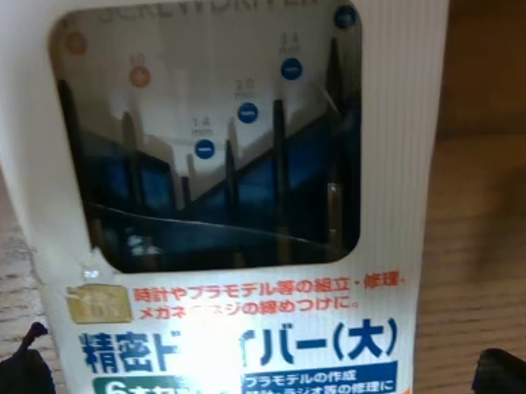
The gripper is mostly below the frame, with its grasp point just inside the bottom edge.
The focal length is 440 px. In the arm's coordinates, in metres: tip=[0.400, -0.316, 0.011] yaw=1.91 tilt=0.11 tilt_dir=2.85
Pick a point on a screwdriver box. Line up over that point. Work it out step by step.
Screwdriver box: at (212, 109)
Where the gripper would land: (257, 386)
Offset right in the picture ~ -0.008 m
Offset up in the picture ~ 0.058 m
Picture right, in the arm's axes = (cos(yaw), sin(yaw)) = (cos(1.91), sin(1.91)) = (-0.333, 0.943)
Picture up, in the arm's axes = (-sin(yaw), cos(yaw)) = (-0.943, -0.333)
Move = offset right * picture right + offset up * picture up = -0.008 * (-0.333, 0.943) + 0.058 * (-0.943, -0.333) = (-0.052, -0.027) m
Goal = tip + move = (0.400, -0.316) + (-0.052, -0.027) = (0.348, -0.343) m
Distance to move = sqrt((-0.052)**2 + (-0.027)**2) = 0.059 m
Lined up already (within 0.02 m)? 0.059 >= 0.02, so no
